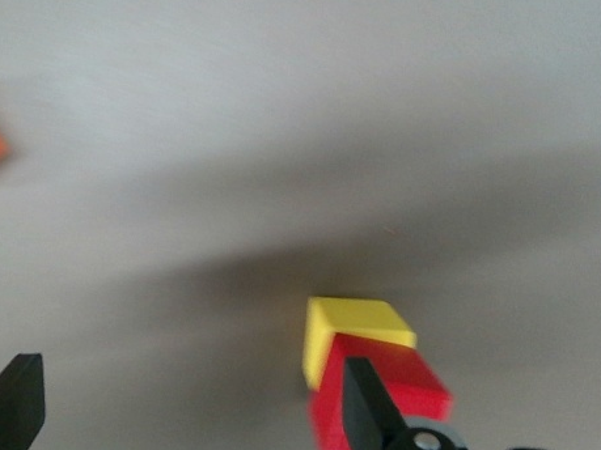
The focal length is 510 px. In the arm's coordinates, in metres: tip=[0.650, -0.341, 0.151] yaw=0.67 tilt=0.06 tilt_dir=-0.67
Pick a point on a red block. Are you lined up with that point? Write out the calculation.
Red block: at (419, 393)
Spot straight below the gripper: (207, 237)
Gap right in the picture ≈ 0.102 m
Gap up in the picture ≈ -0.053 m
Picture right, in the arm's axes = (cos(yaw), sin(yaw)) = (cos(0.67), sin(0.67)) = (0.784, 0.621)
Picture up, in the arm's axes = (-sin(yaw), cos(yaw)) = (-0.621, 0.784)
Move = gap right * picture right + gap up * picture up = 0.102 * (0.784, 0.621) + (-0.053) * (-0.621, 0.784) = (0.113, 0.022) m
Goal = tip + move = (0.650, -0.341) + (0.113, 0.022) = (0.763, -0.319) m
Distance to move = sqrt(0.113^2 + 0.022^2) = 0.115 m
Lined up (within 0.02 m)? 0.115 >= 0.02, so no
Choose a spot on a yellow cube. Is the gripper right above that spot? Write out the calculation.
Yellow cube: at (372, 319)
Spot straight below the gripper: (207, 237)
Gap right in the picture ≈ 0.097 m
Gap up in the picture ≈ -0.042 m
Picture right, in the arm's axes = (cos(yaw), sin(yaw)) = (cos(0.67), sin(0.67)) = (0.784, 0.621)
Picture up, in the arm's axes = (-sin(yaw), cos(yaw)) = (-0.621, 0.784)
Move = gap right * picture right + gap up * picture up = 0.097 * (0.784, 0.621) + (-0.042) * (-0.621, 0.784) = (0.102, 0.027) m
Goal = tip + move = (0.650, -0.341) + (0.102, 0.027) = (0.752, -0.314) m
Distance to move = sqrt(0.102^2 + 0.027^2) = 0.106 m
Lined up (within 0.02 m)? 0.106 >= 0.02, so no
